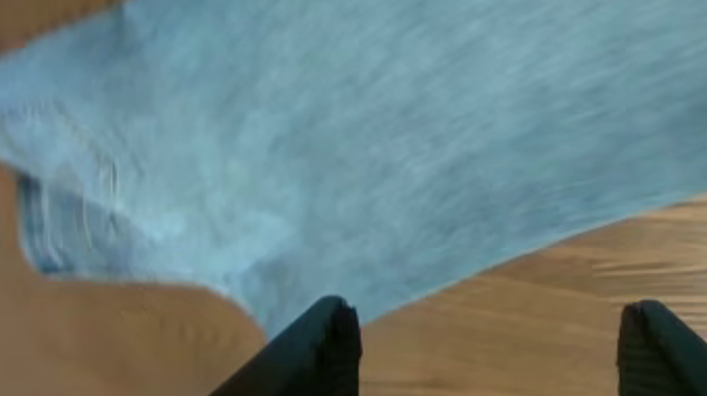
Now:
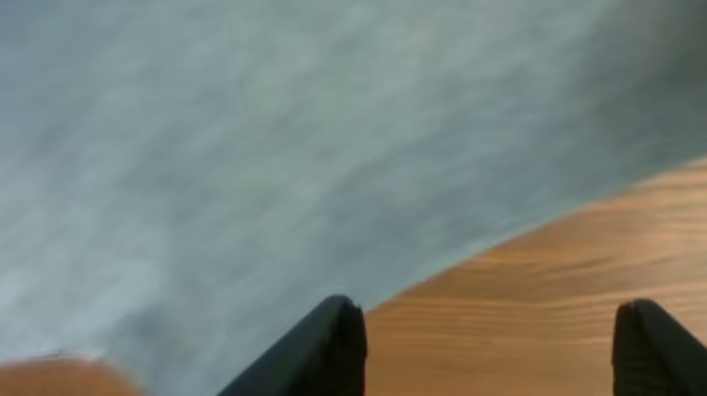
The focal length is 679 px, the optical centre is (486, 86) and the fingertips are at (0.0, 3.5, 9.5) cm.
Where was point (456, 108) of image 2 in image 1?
[548, 113]
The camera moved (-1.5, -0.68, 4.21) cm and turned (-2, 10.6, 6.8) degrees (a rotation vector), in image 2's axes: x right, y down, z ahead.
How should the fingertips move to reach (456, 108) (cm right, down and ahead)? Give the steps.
Same point in image 1: (548, 113)
Lens distortion: small
With the camera's turn undone = (548, 113) rotated by (2, -10.6, -6.8) degrees = (424, 89)
Parallax in x = 424 - 456 = -32 px
Pixels from centre = 424 - 486 = -62 px
Depth = (focal length * move right - pixels from centre * move ahead) / parallax = (679 * (-1.5) - (-62) * 4.21) / (-32) = (-1018.5 - (-261.02)) / (-32) = -757.48 / (-32) = 23.7 cm
Right of the camera = (x - centre x) * depth / focal length = (456 - 486) * 23.7 / 679 = -1.0 cm
Down from the camera = (y - centre y) * depth / focal length = (108 - 86) * 23.7 / 679 = 0.8 cm
Offset = (right, down, depth) - fingertips = (-1.0, 0.8, 23.7) - (0.0, 3.5, 9.5) = (-1.0, -2.7, 14.2) cm
Would closing now pinch that exact spot? no
